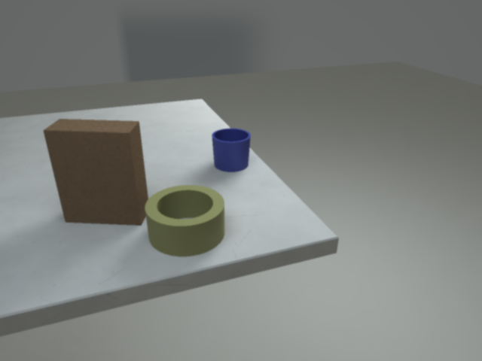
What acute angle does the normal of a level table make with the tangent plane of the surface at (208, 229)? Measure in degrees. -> 0°
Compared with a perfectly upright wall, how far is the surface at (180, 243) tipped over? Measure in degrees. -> 0°
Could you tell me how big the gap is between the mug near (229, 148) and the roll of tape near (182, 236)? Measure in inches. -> 6 inches
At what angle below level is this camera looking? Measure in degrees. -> 28°
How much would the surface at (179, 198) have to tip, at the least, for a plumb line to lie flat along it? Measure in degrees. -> 0°
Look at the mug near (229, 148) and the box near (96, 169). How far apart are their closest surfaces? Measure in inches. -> 7 inches
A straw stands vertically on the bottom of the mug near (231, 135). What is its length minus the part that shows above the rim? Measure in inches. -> 2 inches
